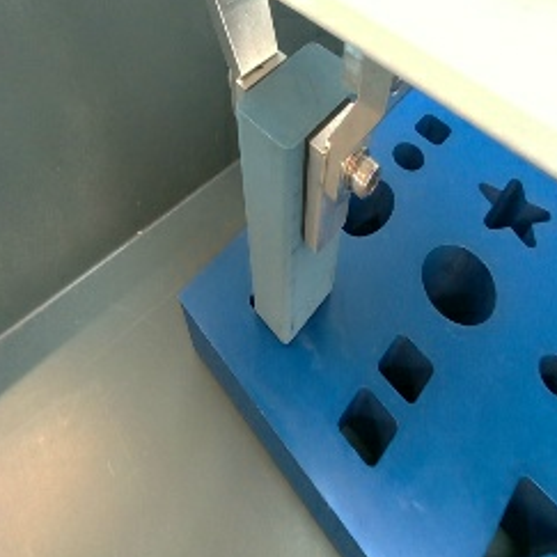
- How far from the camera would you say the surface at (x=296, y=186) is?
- 12.6 centimeters.
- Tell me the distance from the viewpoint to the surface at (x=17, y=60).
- 20.0 centimeters, roughly.
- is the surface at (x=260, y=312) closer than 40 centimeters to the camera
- yes
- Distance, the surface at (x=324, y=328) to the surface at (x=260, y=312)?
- Close to 3.6 centimeters.
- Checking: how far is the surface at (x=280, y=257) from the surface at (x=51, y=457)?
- Around 17.3 centimeters, point to point.
